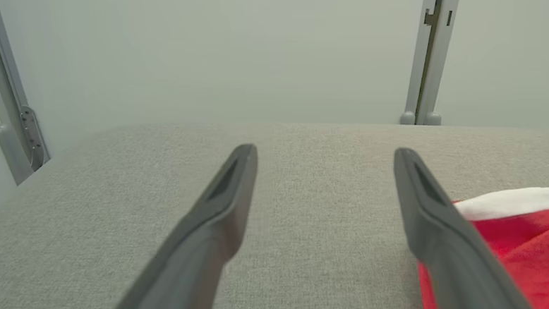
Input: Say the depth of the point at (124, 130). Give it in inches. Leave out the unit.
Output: 20.9
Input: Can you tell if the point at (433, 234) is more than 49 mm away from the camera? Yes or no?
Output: yes
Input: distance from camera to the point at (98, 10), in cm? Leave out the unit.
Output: 80.3
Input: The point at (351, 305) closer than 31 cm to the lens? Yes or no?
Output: yes
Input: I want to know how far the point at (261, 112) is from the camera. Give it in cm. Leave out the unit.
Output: 90.1
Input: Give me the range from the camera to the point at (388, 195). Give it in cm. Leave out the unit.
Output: 34.5
